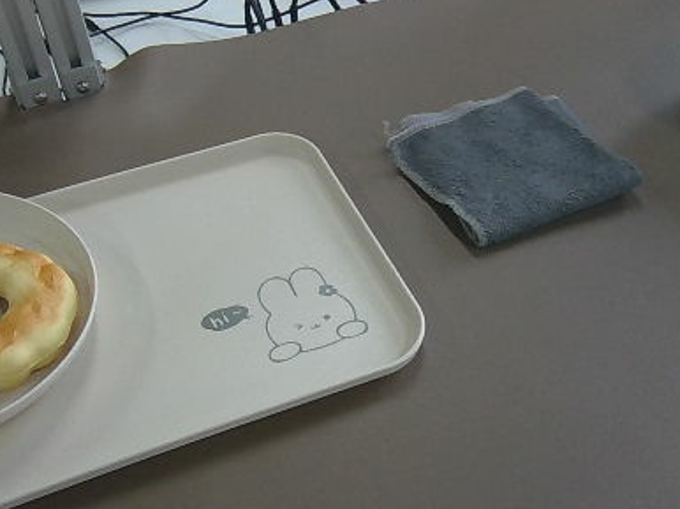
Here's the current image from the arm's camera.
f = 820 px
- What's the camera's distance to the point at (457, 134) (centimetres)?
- ~57.9 centimetres
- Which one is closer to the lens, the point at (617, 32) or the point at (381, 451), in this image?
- the point at (381, 451)
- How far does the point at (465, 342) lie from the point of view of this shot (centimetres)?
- ~46.4 centimetres
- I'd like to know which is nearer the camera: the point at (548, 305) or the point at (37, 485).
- the point at (37, 485)
